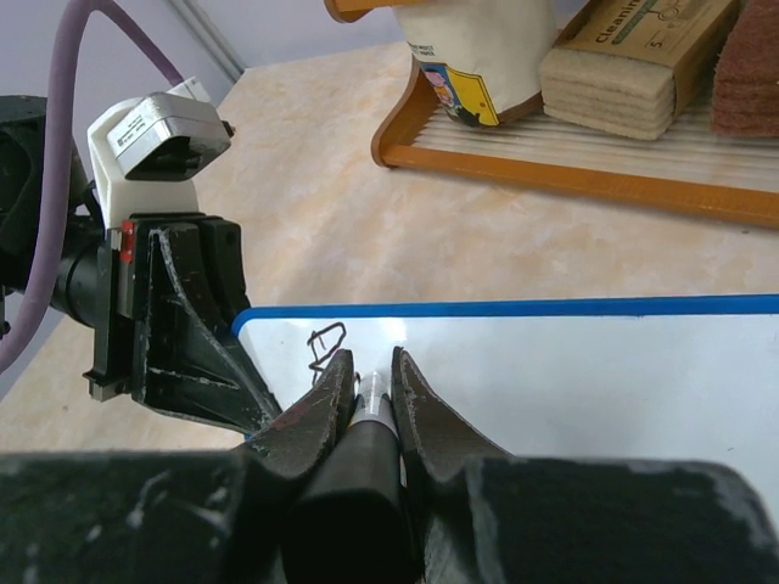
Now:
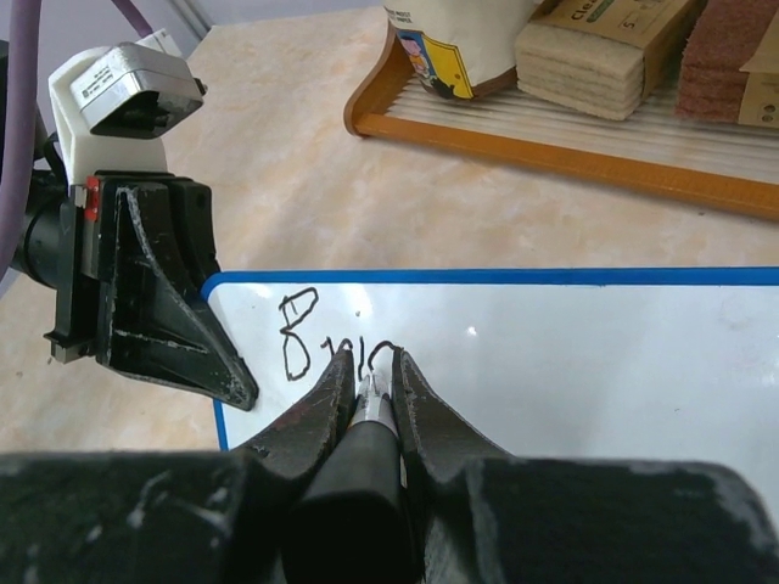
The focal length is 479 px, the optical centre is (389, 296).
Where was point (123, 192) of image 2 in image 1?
[155, 234]
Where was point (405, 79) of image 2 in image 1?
[431, 110]
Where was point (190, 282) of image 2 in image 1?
[220, 319]
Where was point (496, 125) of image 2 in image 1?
[523, 151]
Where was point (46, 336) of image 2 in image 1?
[85, 375]
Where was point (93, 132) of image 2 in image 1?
[127, 177]
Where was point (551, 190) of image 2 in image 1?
[583, 213]
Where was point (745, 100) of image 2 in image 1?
out of view
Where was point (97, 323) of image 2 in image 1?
[133, 361]
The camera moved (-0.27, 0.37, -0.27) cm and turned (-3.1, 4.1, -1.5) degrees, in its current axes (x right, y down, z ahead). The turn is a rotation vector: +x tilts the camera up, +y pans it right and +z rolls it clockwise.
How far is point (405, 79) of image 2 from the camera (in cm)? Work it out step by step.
Match in image 1: (431, 110)
Lens distortion: small
Corrected for the turn = (431, 110) rotated by (3.1, -4.1, 1.5) degrees = (402, 81)
Disparity in x = 402 − 405 = -3 px, too small to triangulate
Depth ≈ 49.4 cm
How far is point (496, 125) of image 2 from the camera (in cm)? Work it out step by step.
Match in image 1: (523, 151)
Lens distortion: small
Corrected for the turn = (523, 151) rotated by (3.1, -4.1, 1.5) degrees = (493, 128)
Disparity in x = 493 − 496 = -3 px, too small to triangulate
Depth ≈ 42.1 cm
